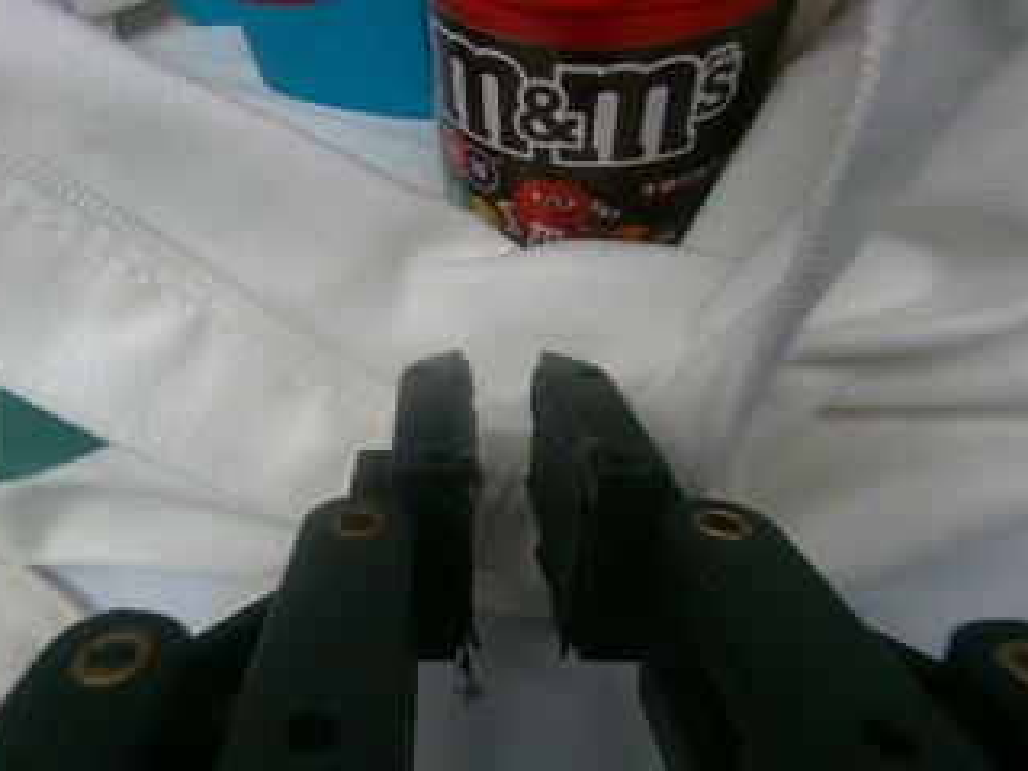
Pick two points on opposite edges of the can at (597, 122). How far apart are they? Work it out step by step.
Physical size ≈ 5.4 cm
Endpoints: (438, 122), (750, 122)
Size in the image = 750 - 438 = 312 px
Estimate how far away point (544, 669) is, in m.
0.113
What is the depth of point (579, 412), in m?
0.083
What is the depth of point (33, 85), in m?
0.100
